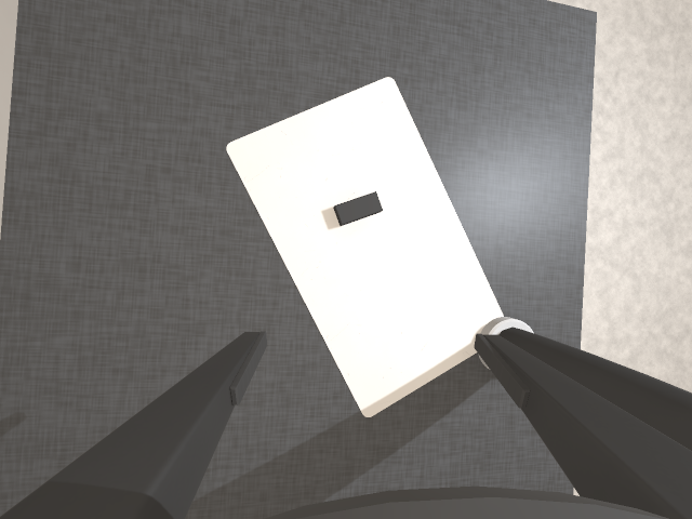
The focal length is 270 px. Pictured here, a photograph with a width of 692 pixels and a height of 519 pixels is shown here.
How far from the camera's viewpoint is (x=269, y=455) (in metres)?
0.38

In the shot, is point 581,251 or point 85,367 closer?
point 85,367

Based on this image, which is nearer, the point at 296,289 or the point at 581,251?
the point at 296,289

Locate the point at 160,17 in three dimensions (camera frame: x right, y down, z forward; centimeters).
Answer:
(-24.6, -32.0, 36.0)

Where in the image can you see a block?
[358, 209]

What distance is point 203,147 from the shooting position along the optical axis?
0.37 m

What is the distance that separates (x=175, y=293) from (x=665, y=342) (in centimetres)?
232.9

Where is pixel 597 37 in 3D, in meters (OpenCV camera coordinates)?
(1.331, -1.177, 1.438)

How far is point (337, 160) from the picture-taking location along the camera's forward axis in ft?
1.29

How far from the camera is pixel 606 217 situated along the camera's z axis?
1442mm

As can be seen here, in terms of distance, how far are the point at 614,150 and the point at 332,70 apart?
5.991 ft

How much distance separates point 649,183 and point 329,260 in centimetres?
205.1

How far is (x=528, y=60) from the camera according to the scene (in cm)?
44.3

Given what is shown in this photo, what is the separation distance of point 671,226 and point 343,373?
7.077 ft

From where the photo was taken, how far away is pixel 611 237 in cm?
144.7

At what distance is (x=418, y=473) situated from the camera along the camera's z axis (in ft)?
1.35

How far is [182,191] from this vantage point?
363 millimetres
